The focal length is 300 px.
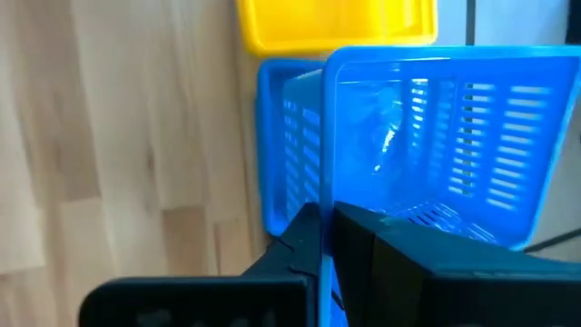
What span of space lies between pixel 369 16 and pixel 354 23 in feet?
0.053

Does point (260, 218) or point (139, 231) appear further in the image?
point (260, 218)

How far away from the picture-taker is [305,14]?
0.964 ft

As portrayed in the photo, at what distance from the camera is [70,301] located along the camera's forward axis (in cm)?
24.5

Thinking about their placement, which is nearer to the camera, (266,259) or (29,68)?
(266,259)

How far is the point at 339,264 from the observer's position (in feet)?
0.269

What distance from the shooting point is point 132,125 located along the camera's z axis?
0.249 meters

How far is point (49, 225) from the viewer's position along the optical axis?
0.233 meters

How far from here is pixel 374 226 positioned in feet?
0.236

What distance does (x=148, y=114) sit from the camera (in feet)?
0.830

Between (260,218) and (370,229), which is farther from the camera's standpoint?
(260,218)

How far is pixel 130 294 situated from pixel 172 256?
268mm

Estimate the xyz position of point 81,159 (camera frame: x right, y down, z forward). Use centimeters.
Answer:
(-17.4, -0.5, 23.6)

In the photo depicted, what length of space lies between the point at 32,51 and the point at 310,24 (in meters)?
0.232

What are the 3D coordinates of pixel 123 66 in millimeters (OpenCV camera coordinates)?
(-143, -81, 241)

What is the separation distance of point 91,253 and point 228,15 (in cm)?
24.1

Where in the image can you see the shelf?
(276, 136)

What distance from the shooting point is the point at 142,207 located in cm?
26.0
